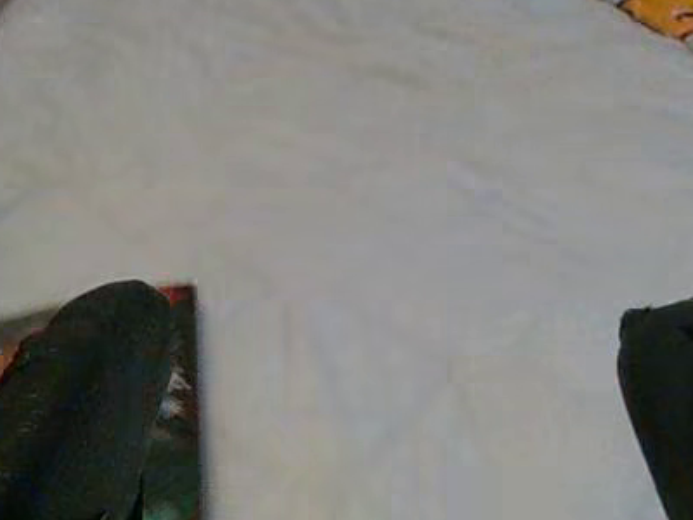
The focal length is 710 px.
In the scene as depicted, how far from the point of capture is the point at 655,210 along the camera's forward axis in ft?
1.59

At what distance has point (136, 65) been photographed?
731 millimetres

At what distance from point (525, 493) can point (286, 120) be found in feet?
1.30

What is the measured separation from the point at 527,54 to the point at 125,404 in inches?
26.91

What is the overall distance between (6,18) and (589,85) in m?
0.69

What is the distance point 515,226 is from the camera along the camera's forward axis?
47.9 cm

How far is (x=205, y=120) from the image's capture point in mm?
627

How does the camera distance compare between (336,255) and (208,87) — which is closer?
(336,255)

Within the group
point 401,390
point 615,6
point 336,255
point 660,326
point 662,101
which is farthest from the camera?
point 615,6

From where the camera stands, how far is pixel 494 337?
1.307 feet

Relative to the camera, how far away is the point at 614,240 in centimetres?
46.1

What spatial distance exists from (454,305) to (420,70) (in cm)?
33.5

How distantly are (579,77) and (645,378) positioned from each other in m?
0.61

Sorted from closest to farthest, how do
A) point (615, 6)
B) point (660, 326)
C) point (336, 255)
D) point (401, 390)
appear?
point (660, 326) → point (401, 390) → point (336, 255) → point (615, 6)

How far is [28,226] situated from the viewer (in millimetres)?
509

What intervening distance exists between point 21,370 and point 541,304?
375 mm

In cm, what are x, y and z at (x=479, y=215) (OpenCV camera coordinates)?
(9.1, -3.0, 49.1)

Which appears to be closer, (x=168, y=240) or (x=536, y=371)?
(x=536, y=371)

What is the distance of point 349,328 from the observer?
0.41 meters

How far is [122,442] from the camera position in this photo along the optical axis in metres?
0.08

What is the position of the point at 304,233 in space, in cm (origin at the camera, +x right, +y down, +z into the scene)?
(-2.9, -1.8, 48.6)

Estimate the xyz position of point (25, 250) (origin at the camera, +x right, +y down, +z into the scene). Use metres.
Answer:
(-0.221, -0.006, 0.486)

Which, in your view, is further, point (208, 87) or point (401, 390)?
point (208, 87)
